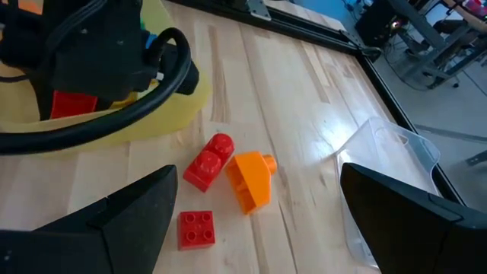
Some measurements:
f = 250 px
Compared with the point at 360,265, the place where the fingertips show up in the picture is higher.
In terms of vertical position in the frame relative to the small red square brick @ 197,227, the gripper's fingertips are further up.
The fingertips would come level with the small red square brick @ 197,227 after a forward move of 4 inches.
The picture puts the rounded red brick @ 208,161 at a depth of 10 inches.
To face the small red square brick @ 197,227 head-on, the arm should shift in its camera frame down.
